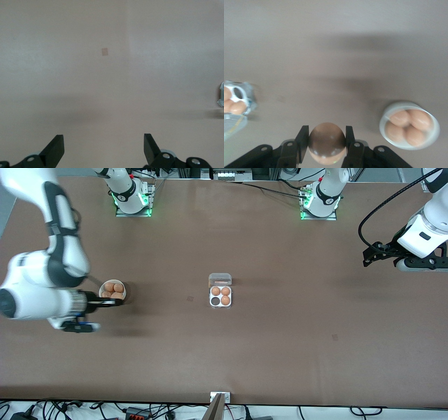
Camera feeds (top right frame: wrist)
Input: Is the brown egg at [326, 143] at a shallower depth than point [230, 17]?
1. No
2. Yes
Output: 2. Yes
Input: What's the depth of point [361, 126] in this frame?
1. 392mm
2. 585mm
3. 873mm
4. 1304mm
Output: 1. 392mm
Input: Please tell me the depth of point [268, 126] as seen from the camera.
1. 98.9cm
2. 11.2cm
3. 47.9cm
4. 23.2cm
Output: 3. 47.9cm
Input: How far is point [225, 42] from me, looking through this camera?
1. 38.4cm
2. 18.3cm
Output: 1. 38.4cm
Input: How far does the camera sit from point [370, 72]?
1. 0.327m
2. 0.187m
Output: 1. 0.327m
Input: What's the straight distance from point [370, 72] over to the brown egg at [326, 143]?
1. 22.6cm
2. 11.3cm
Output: 1. 22.6cm
